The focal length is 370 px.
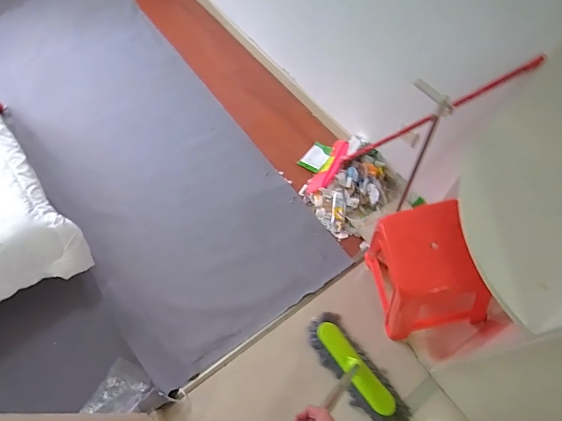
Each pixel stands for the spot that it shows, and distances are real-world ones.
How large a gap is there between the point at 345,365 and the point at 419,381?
0.29 metres

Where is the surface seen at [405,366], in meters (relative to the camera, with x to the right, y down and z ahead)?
(0.477, 0.597, 1.413)

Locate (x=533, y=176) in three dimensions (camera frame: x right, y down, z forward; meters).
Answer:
(0.597, -0.080, 0.875)

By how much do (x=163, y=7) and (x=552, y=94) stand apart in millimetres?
2232

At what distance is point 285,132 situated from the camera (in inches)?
78.50

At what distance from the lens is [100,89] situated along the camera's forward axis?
200.5 cm

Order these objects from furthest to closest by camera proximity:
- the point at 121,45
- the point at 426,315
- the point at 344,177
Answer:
1. the point at 121,45
2. the point at 344,177
3. the point at 426,315

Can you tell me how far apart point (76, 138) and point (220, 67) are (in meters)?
0.88

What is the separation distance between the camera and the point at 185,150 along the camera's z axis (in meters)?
1.89

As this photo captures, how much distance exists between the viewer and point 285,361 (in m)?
1.37

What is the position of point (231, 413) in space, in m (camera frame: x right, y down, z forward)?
(-0.175, 0.714, 1.296)

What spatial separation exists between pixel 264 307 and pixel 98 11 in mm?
2022

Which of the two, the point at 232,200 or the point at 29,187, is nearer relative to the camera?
the point at 29,187

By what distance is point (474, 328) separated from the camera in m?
1.31

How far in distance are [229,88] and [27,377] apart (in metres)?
1.71

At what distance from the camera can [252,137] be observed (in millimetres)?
1976

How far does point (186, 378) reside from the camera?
139.8cm

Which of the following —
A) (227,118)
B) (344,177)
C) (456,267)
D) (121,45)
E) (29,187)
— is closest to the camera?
(456,267)

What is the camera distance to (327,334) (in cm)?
140.2

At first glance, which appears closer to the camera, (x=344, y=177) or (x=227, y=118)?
(x=344, y=177)

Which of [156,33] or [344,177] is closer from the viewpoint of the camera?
[344,177]

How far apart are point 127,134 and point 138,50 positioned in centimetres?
55.4

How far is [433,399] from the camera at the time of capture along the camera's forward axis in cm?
129.8
